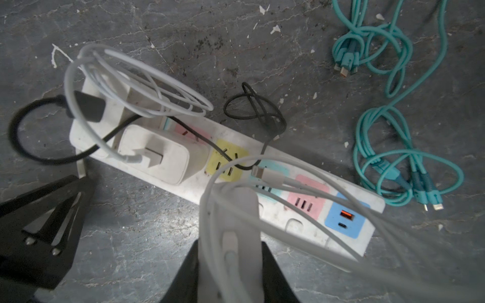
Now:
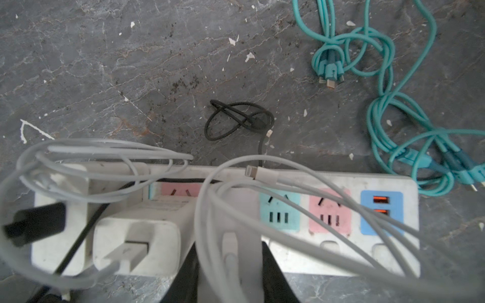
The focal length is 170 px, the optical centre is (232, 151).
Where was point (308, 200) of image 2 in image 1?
[299, 169]
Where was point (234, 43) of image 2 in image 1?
[263, 12]
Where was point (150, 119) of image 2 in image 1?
[172, 70]
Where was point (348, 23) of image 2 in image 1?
[377, 15]
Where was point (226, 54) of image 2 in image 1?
[253, 21]
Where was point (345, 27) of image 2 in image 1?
[373, 20]
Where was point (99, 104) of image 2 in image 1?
[126, 45]
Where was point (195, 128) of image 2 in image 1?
[211, 88]
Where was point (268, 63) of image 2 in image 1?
[291, 40]
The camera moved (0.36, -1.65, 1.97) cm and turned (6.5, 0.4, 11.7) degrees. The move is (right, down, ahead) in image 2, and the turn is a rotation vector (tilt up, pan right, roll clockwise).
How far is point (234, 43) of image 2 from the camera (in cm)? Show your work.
Same point in image 1: (263, 12)
Lens distortion: small, but non-square pixels can throw off triangulation
Depth: about 18.2 cm
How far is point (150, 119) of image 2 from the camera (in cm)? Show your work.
Same point in image 1: (172, 70)
Lens distortion: small, but non-square pixels can throw off triangulation
Depth: about 18.0 cm
